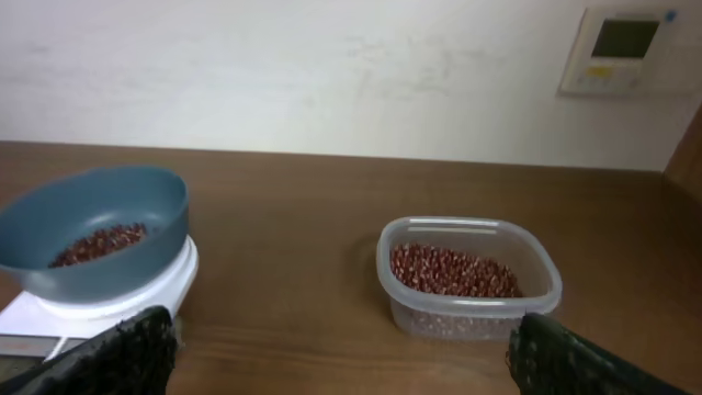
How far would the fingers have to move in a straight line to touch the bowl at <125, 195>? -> ~40.6 cm
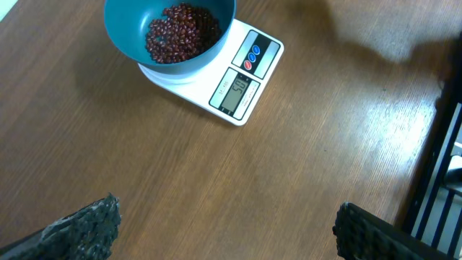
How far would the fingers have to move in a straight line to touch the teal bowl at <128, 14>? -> ~34.0 cm
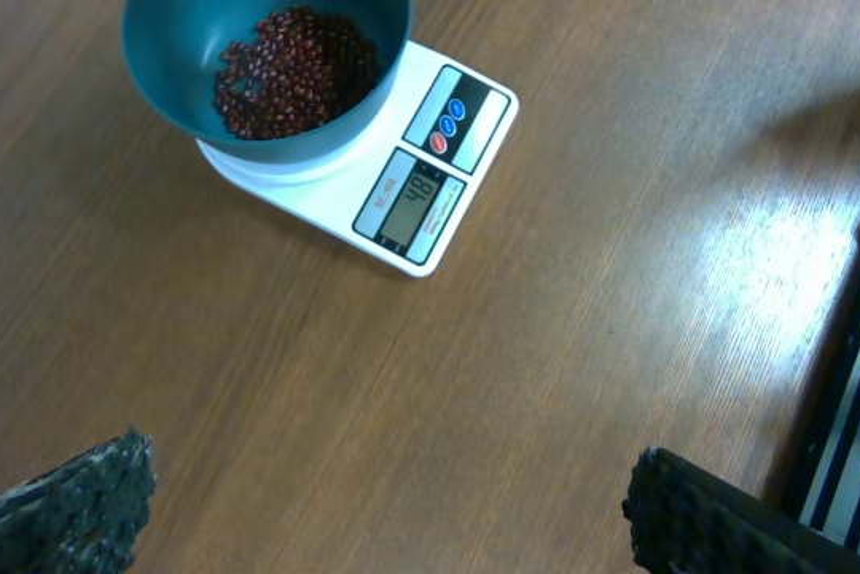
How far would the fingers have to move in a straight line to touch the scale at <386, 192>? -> ~27.7 cm
